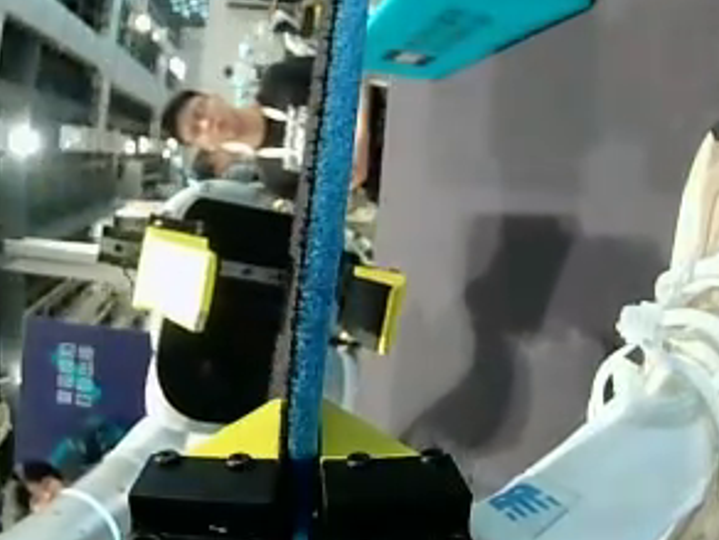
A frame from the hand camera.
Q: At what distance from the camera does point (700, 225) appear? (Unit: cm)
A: roughly 18.2 cm
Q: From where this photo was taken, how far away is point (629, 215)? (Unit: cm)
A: roughly 31.2 cm
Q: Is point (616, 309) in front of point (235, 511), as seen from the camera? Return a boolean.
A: false
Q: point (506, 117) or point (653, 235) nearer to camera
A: point (653, 235)
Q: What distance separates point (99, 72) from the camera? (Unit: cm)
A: roughly 662.8 cm
